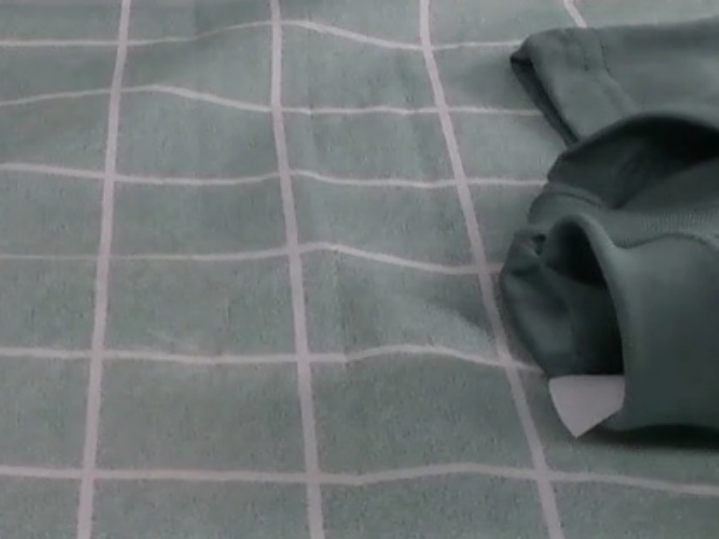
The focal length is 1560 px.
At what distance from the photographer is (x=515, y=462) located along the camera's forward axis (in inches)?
13.36

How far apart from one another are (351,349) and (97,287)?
64 mm

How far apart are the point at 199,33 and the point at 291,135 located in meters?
0.067

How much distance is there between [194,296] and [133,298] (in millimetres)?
15

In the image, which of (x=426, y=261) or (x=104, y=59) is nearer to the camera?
(x=426, y=261)

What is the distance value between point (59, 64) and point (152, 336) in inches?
5.40

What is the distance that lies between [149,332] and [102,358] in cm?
1.5

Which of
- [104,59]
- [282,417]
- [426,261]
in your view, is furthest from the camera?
[104,59]

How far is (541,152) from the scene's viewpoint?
448 millimetres

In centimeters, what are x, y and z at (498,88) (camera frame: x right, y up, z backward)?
(3.9, 5.2, -47.6)

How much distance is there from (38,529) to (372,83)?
0.676 ft

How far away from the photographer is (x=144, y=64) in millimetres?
470

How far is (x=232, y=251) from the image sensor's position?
39.4 centimetres

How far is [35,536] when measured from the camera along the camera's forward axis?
306 mm

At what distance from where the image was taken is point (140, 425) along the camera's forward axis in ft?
1.107

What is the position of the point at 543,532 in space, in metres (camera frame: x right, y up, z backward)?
(0.037, -0.053, -0.323)

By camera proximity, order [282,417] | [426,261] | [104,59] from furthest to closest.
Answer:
[104,59] > [426,261] > [282,417]

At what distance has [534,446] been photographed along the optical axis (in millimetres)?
344

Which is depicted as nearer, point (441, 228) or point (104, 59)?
point (441, 228)

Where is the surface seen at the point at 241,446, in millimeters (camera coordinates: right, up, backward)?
(-25, -38, -336)

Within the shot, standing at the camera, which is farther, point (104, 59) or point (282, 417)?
point (104, 59)

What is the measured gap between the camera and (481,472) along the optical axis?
0.335 meters

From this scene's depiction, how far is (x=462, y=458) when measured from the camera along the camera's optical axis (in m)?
0.338
